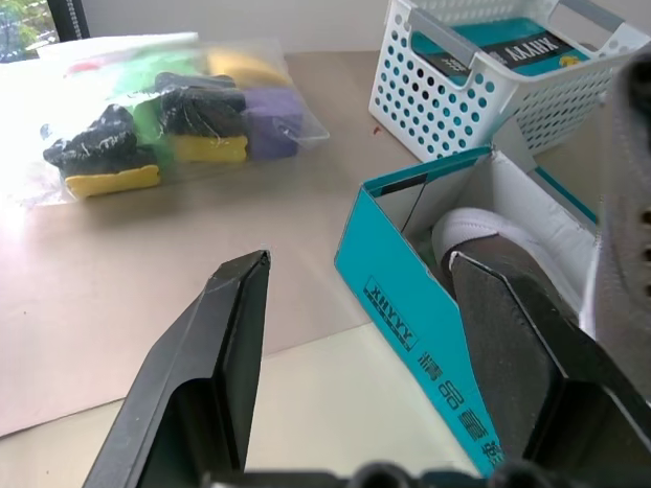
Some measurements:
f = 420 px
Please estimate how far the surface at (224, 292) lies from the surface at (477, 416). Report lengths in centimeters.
22.4 cm
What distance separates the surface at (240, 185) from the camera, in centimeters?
38.4 cm
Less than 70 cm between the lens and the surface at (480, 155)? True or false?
true
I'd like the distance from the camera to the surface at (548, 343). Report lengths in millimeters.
65 mm
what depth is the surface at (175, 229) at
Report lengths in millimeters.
338 mm
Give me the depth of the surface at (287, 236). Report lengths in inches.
13.9 in
